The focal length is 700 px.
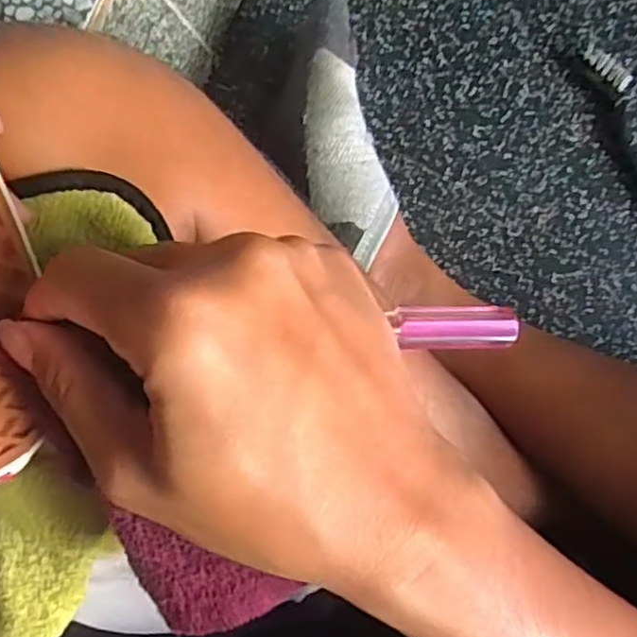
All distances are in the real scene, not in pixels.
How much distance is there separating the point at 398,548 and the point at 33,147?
187mm

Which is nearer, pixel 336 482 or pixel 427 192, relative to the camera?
pixel 336 482

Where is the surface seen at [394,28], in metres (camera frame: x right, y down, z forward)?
(0.054, -0.206, 0.496)

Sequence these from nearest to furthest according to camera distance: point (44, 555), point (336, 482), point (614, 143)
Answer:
point (336, 482) < point (44, 555) < point (614, 143)

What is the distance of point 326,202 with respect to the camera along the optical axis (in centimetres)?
44.5

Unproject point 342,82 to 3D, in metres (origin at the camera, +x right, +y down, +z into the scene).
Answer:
(0.015, -0.146, 0.430)

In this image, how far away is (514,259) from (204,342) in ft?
1.24

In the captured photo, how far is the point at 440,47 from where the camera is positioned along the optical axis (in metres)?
0.49

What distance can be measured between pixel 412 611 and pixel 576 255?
37.1cm

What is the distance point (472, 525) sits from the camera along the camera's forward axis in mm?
202

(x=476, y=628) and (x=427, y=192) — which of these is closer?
(x=476, y=628)

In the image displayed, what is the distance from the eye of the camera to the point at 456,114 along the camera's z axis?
0.50 metres

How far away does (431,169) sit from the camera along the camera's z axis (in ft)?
1.65

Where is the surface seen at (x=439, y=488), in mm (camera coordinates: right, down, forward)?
(35, 49, 199)

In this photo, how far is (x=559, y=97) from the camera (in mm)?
491

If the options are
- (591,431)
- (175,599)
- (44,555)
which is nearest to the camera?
(175,599)

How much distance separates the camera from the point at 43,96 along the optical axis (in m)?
0.26

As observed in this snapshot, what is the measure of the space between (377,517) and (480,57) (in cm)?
40.1

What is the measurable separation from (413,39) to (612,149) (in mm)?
162

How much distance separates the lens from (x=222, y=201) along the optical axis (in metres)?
0.29

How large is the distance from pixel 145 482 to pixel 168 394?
3.1cm

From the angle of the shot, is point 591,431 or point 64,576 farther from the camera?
point 591,431

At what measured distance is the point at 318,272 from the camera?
0.20 m
